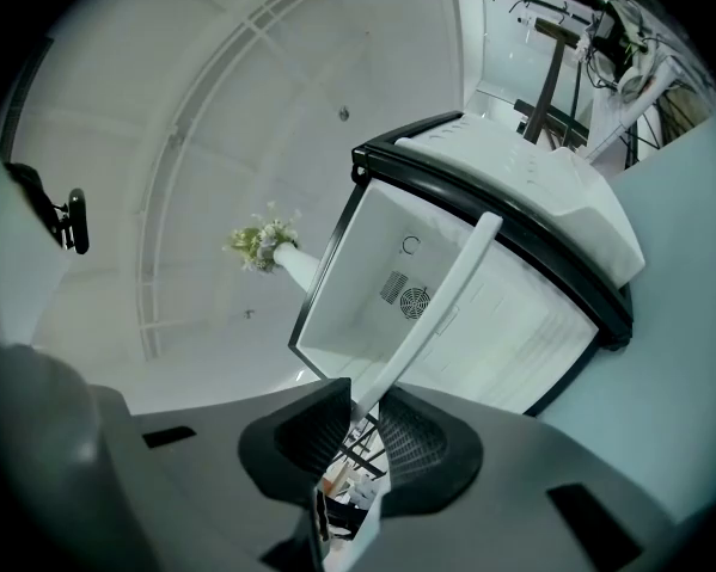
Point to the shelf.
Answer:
(444, 306)

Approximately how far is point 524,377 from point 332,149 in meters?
3.129

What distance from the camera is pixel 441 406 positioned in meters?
0.068

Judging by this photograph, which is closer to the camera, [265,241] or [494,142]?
[494,142]

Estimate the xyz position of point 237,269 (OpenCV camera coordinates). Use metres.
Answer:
(-1.719, -0.243, 2.321)

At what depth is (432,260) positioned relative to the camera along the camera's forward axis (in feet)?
1.348

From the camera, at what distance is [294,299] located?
10.473ft

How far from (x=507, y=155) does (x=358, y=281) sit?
15.37 inches

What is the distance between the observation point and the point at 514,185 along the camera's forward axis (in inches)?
5.81

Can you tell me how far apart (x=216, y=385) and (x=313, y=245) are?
8.957 feet

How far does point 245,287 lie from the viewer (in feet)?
8.187

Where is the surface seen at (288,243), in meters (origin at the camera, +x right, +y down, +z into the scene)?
(-0.207, -0.129, 0.517)

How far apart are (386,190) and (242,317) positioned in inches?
113.25

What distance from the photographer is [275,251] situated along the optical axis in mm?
501

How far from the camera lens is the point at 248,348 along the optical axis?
259.5 cm

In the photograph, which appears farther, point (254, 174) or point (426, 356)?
point (254, 174)

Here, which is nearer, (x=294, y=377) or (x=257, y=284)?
(x=257, y=284)

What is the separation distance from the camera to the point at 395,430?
8.2 centimetres
